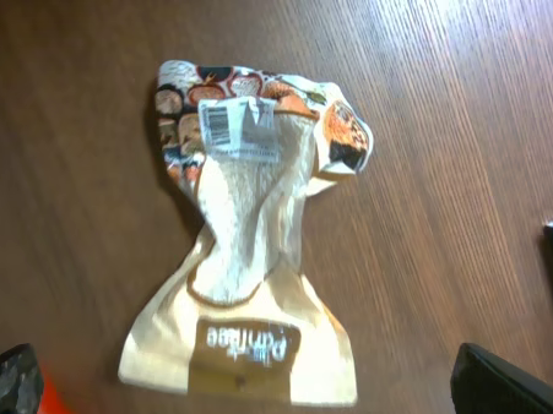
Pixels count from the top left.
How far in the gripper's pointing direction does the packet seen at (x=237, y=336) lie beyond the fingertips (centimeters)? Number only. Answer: 12.8
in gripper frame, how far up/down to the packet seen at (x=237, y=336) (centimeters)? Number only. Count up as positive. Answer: -10.2
